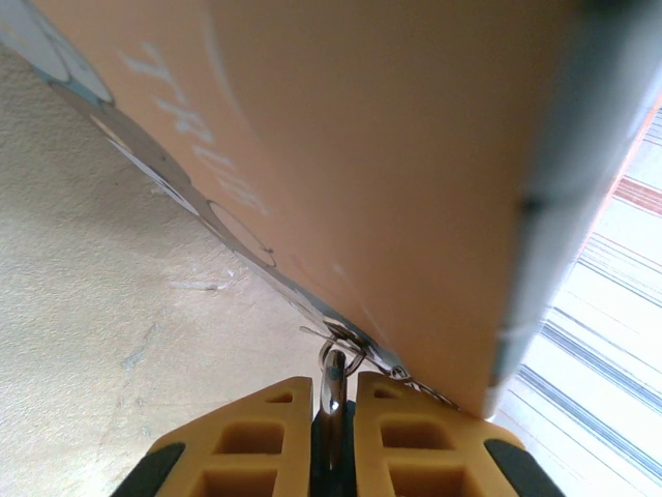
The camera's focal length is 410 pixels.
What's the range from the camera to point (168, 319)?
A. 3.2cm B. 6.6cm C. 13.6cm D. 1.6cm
C
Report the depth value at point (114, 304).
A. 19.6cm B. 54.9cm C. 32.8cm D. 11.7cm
D
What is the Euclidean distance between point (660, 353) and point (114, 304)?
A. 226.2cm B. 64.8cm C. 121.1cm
B
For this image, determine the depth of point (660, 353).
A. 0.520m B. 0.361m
A
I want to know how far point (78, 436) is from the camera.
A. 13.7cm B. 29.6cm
A
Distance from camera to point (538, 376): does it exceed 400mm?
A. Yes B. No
A
